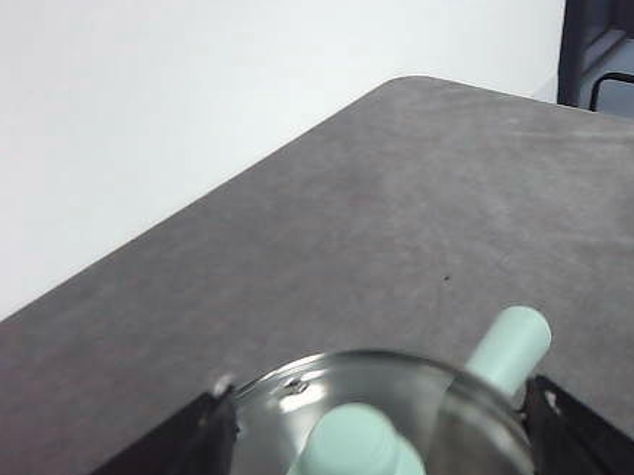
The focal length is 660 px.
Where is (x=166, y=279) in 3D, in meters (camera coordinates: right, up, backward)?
(-0.133, -0.038, -0.604)

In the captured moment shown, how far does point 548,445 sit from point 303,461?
0.142 meters

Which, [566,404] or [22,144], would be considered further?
[22,144]

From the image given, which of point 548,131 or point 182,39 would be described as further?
point 548,131

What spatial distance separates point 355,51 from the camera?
0.853 meters

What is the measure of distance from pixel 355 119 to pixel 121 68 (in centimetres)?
31.8

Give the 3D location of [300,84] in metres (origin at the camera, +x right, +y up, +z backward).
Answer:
(-0.019, 0.181, -0.789)

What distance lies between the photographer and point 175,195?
0.694 metres

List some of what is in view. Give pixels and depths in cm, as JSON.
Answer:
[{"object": "lid", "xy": [377, 472], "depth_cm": 21.9}]

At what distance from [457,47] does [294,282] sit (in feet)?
2.095

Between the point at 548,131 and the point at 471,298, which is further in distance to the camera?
the point at 548,131

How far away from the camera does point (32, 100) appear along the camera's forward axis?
1.810ft

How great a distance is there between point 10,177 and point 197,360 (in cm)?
21.2

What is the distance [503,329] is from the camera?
13.50 inches

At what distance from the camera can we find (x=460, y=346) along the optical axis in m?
0.498

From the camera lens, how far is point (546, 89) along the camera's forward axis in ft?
4.676

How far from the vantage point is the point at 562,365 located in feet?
1.548

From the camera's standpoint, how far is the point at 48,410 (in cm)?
49.4
